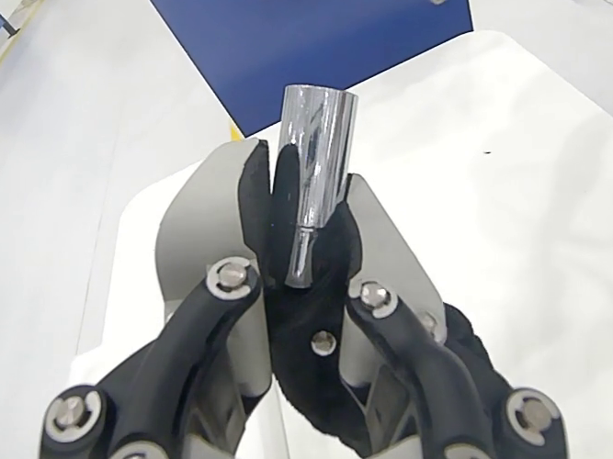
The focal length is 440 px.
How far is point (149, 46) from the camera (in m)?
2.79
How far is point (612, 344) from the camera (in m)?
0.30
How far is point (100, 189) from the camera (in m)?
1.90
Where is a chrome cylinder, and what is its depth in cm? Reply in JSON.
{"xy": [318, 116], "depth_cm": 11.1}
